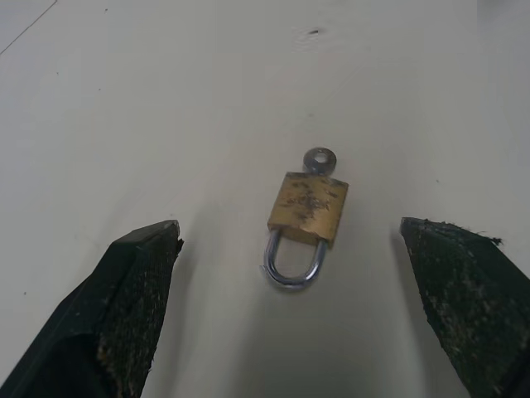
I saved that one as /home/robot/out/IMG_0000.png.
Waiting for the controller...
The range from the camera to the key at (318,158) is 0.127 metres.
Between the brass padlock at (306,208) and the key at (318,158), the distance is 0.027 metres.
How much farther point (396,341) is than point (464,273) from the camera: 0.022 metres.
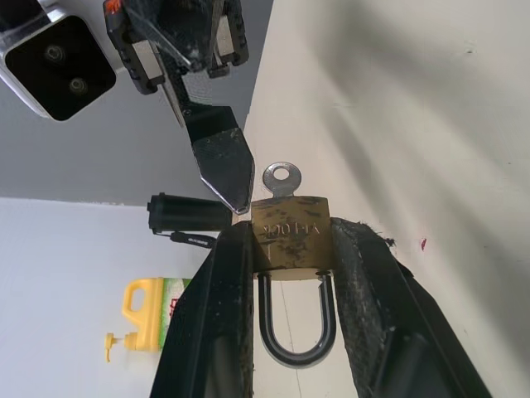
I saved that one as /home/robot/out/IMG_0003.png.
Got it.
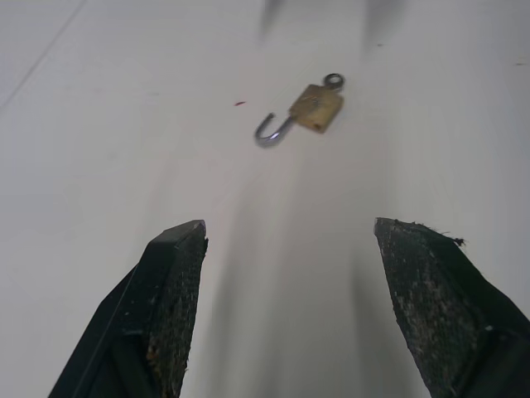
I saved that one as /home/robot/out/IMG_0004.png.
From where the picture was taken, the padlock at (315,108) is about 0.182 metres away.
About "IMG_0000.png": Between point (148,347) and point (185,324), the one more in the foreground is point (148,347).
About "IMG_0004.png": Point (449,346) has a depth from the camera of 0.066 metres.
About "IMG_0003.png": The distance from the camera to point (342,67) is 0.247 metres.
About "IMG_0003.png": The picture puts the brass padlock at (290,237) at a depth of 0.092 metres.
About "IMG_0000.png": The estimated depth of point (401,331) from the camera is 0.094 metres.
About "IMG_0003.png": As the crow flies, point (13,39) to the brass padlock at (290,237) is 0.145 metres.
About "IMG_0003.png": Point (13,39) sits 0.136 metres from the camera.
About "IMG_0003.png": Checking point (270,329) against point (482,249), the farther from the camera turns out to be point (482,249).
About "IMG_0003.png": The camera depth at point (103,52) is 0.156 metres.
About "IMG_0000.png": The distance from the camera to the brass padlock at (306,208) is 0.109 metres.
